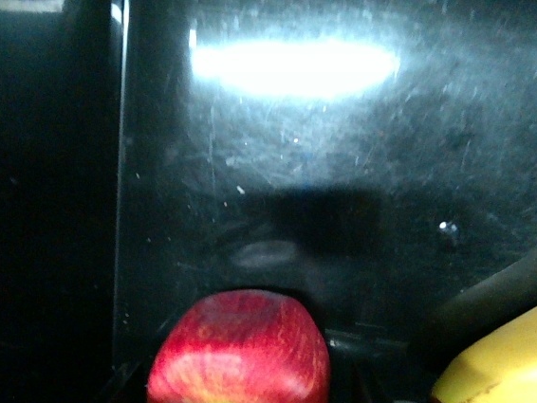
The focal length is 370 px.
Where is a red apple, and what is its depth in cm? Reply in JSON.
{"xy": [239, 375], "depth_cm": 11.7}
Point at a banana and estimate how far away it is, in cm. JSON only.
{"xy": [516, 371], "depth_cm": 14.0}
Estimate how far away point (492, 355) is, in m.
0.151
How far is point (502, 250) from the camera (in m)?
0.157
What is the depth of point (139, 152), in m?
0.165
